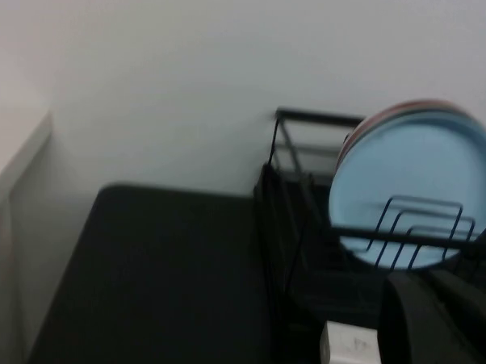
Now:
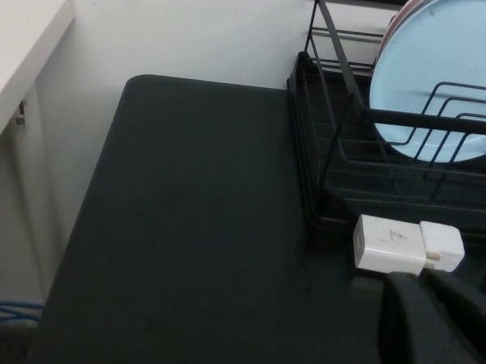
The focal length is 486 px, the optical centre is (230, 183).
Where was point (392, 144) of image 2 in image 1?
[354, 251]
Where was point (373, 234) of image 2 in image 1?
[338, 342]
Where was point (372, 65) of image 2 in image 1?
[330, 178]
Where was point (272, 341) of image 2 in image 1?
out of view
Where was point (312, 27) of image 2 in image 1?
[275, 144]
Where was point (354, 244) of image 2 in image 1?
[321, 352]
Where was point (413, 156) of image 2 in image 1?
[374, 262]
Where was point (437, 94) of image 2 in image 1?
[390, 207]
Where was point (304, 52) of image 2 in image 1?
[268, 165]
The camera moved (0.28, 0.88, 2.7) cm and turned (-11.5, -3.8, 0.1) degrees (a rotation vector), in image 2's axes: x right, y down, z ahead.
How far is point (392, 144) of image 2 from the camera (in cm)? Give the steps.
In image 1: (354, 251)
Lens distortion: small
Without the rotation = (354, 251) rotated by (11.5, 3.8, -0.1) degrees = (388, 153)
Parallax in y = 153 - 144 = 9 px, too small to triangulate
Estimated depth: about 56.1 cm
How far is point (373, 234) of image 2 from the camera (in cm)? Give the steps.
In image 1: (338, 342)
Lens distortion: small
Without the rotation = (338, 342) rotated by (11.5, 3.8, -0.1) degrees = (367, 241)
Parallax in y = 241 - 234 = 7 px, too small to triangulate
Estimated depth: about 43.3 cm
